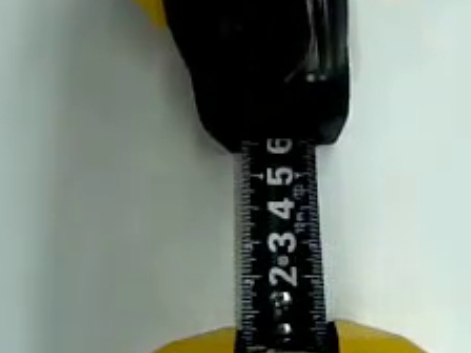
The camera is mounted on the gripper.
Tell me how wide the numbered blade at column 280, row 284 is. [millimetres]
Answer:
About 22 millimetres.
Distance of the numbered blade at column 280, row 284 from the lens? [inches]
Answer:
About 4.6 inches.
